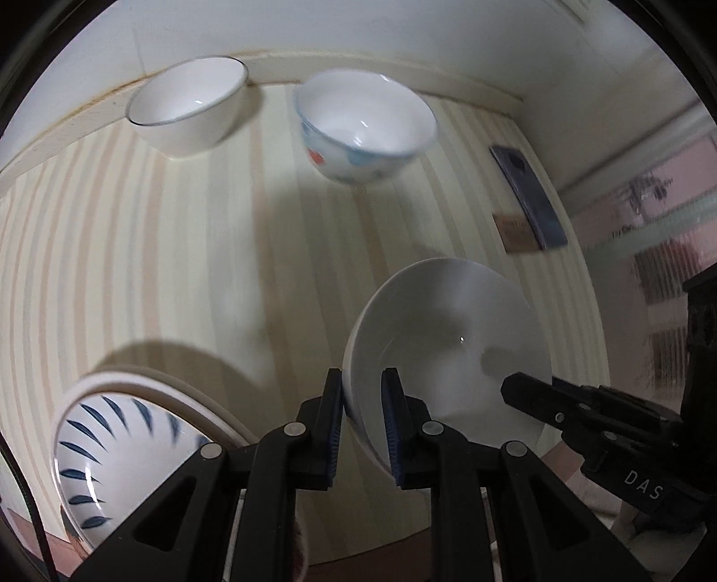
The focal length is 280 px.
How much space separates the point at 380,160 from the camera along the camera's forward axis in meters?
0.174

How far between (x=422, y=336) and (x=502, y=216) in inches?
7.86

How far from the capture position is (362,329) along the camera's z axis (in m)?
0.114

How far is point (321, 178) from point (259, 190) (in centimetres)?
5.4

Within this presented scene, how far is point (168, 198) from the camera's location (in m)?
0.179

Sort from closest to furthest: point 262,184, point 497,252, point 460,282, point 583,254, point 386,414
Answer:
point 386,414, point 460,282, point 262,184, point 497,252, point 583,254

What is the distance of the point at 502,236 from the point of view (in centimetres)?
25.9

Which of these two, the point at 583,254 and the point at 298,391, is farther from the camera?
the point at 583,254

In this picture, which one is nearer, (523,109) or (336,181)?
(336,181)

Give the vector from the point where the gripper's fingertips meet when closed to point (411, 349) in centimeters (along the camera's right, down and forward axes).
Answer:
(3.0, -0.7, 2.6)

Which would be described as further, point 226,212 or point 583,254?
point 583,254

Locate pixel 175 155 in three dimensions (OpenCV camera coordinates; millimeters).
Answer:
(-168, -134, 181)

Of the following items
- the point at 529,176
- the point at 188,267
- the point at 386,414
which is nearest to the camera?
the point at 386,414

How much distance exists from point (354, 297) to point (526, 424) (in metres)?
0.146

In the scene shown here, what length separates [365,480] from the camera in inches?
6.93

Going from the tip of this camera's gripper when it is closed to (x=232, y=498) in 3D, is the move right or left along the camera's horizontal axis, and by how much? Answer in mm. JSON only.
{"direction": "left", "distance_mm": 36}

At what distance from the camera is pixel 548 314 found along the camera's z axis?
25.6 centimetres

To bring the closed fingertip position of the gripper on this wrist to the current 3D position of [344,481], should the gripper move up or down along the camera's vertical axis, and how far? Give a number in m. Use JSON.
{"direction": "down", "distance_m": 0.099}

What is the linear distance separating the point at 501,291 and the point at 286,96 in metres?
0.285

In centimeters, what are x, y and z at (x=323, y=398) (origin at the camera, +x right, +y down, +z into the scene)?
(-1.3, 3.4, 9.3)

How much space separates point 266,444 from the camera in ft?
0.222

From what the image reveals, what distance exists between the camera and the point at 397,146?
22.9 cm

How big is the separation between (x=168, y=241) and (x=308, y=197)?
0.397 feet

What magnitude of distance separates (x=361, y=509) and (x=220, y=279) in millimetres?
206

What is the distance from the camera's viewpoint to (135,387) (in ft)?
0.376

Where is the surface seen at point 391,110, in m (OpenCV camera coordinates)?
(0.030, -0.180, 0.210)

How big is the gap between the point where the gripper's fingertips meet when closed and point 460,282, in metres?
0.074
